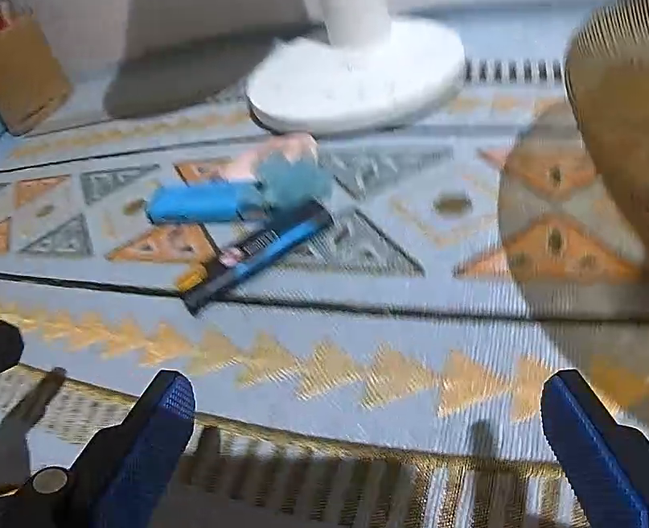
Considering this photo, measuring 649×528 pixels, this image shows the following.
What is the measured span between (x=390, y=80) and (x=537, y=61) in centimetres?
11.2

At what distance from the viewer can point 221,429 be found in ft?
0.600

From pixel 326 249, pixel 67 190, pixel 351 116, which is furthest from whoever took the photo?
pixel 67 190

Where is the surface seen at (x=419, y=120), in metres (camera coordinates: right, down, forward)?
(0.058, -0.088, 0.291)

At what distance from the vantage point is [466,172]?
0.810ft

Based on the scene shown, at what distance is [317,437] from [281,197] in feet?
0.407

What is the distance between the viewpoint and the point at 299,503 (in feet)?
0.510

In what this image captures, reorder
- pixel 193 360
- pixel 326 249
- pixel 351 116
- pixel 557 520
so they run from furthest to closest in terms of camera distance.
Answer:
pixel 351 116 > pixel 326 249 > pixel 193 360 > pixel 557 520

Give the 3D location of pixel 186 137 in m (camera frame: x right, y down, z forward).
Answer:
(-0.104, -0.093, 0.352)

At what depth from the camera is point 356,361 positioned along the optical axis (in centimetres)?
18.9

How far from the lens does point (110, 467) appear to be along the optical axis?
0.257ft

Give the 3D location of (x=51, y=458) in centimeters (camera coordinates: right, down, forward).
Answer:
(-12.6, 8.9, 19.0)

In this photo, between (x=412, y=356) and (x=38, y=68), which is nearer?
(x=412, y=356)

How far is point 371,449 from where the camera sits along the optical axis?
163mm

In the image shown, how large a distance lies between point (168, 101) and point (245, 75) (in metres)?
0.075

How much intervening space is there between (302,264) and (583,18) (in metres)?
0.307

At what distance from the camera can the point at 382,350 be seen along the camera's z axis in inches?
7.45

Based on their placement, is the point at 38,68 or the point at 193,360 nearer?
the point at 193,360

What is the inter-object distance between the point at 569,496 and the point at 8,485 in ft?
0.773

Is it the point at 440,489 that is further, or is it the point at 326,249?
the point at 326,249

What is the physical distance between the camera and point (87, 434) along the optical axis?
0.195m

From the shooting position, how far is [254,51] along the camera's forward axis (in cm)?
43.2

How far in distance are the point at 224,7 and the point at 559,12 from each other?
0.310 metres
